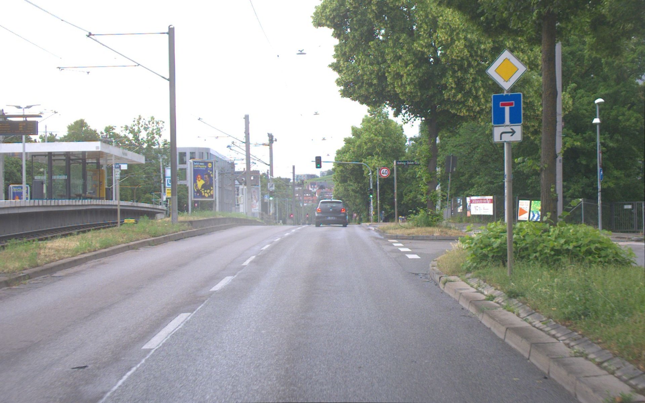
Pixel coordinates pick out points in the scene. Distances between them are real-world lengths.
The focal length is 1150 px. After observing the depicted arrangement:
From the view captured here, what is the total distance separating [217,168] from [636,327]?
44.7m

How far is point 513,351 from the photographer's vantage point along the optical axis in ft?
34.7

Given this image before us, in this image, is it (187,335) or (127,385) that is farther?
(187,335)

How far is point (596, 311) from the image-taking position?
10.7 metres

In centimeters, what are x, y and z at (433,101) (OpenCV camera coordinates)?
(379, -320, 3873)

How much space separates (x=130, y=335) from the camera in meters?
11.6

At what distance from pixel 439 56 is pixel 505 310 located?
24660 mm

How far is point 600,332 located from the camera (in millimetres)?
9915

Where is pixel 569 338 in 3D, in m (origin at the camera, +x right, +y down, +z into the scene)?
(2.21, 1.24, 10.23)

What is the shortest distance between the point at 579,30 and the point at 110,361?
12.5 metres

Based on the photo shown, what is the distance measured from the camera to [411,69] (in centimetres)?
3710

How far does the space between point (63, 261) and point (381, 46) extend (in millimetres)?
18459

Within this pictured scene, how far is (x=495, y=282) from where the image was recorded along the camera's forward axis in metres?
15.7

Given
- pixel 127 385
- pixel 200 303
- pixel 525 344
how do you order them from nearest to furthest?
pixel 127 385 → pixel 525 344 → pixel 200 303

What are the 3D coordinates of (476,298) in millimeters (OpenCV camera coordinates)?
(1959, 1258, 14446)

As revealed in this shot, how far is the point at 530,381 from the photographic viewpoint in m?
8.89

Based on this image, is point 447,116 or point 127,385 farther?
point 447,116

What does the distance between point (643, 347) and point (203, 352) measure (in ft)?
12.5

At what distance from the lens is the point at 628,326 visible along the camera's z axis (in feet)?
33.1

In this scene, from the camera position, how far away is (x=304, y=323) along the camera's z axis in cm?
1262

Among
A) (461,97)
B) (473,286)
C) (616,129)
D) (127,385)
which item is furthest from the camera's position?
(616,129)

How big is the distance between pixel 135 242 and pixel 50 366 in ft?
65.1
